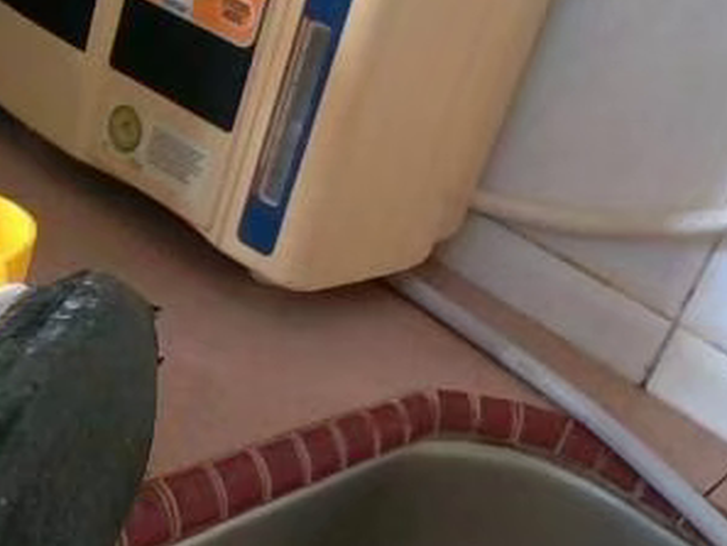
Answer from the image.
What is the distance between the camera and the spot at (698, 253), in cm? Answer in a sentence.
The spot at (698, 253) is at a depth of 43.8 cm.
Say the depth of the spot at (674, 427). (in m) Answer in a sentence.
From the lens, the spot at (674, 427) is about 0.435 m away.
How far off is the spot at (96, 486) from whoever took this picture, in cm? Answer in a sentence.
Relative to the camera, the spot at (96, 486) sits at a depth of 8.3 cm.
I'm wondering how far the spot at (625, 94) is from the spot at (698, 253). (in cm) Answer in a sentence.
A string stretched from the spot at (698, 253) to the spot at (625, 94) would measure 8.0 cm.
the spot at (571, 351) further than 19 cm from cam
yes
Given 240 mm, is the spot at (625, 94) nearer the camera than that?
no
